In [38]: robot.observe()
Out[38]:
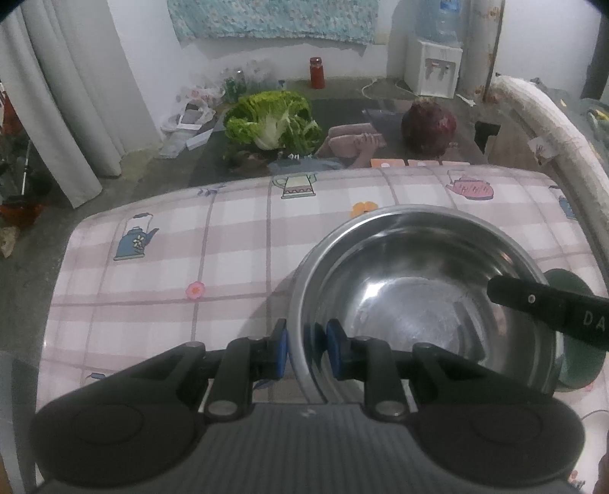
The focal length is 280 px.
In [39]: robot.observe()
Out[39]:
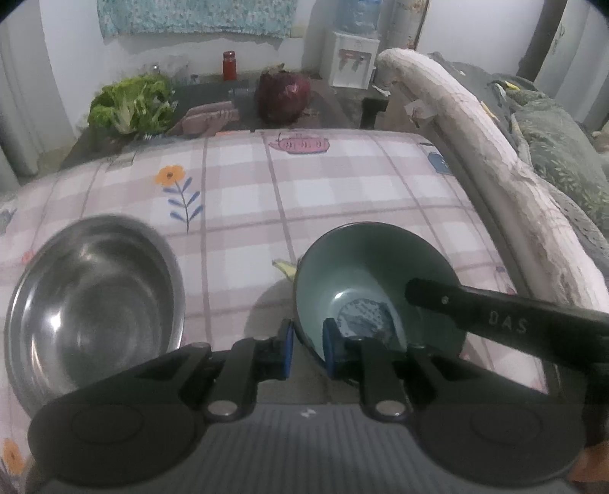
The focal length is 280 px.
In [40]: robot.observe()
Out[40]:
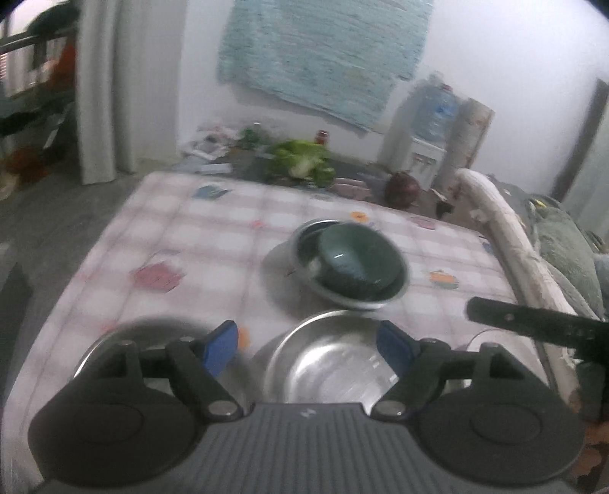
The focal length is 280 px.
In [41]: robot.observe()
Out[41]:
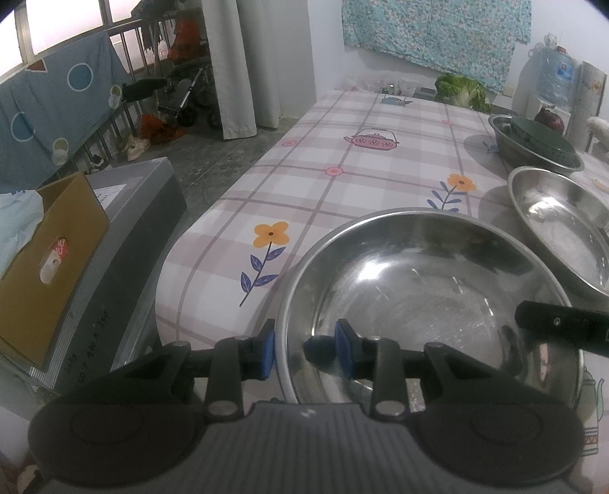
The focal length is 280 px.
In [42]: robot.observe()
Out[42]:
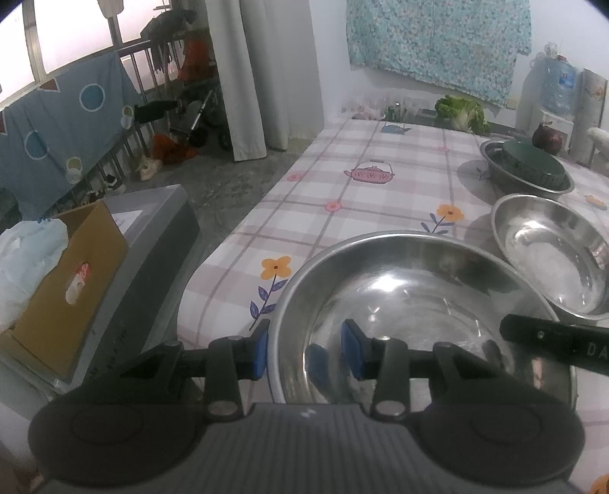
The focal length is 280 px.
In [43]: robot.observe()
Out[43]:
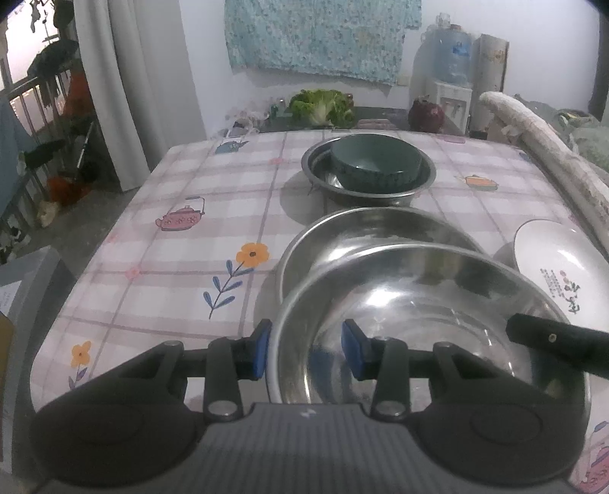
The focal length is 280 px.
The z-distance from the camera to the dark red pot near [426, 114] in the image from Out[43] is 58 cm.
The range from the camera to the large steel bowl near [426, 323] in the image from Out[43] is 18 cm.
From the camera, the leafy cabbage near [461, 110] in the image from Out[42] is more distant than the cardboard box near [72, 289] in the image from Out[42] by 29 cm.
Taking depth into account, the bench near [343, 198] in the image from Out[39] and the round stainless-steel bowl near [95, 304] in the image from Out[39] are 25 cm apart.
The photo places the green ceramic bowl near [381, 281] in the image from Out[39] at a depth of 19 cm.
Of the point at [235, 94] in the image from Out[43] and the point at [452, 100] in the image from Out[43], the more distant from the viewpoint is the point at [235, 94] in the image from Out[43].
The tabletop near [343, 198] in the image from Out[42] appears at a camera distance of 36 cm.
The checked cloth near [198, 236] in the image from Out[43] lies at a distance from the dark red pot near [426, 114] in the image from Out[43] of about 60 cm.
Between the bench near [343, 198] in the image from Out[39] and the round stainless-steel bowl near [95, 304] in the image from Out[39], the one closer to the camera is the round stainless-steel bowl.
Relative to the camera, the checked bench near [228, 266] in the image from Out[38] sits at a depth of 28 cm.
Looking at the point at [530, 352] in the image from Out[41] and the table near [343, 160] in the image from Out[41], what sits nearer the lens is the point at [530, 352] in the image from Out[41].
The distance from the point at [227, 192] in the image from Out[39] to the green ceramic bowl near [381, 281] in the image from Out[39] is 17 cm.
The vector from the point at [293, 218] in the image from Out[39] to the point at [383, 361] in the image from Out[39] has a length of 19 cm.
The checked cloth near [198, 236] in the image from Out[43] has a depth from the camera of 32 cm.
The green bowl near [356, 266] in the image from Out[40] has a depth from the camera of 36 cm.
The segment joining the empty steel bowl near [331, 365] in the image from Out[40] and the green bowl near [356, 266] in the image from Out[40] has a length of 13 cm.
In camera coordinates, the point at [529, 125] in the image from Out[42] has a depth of 142 cm.
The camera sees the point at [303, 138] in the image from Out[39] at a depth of 34 cm.
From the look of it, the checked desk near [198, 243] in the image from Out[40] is 40 cm from the camera.
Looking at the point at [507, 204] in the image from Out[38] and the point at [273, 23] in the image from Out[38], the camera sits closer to the point at [507, 204] in the image from Out[38].
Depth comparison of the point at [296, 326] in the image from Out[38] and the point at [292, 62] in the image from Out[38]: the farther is the point at [292, 62] in the image from Out[38].
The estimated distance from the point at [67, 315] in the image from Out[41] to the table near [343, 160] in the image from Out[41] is 46 cm.
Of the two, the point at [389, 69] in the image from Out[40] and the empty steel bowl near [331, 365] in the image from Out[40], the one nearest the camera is the empty steel bowl near [331, 365] in the image from Out[40].
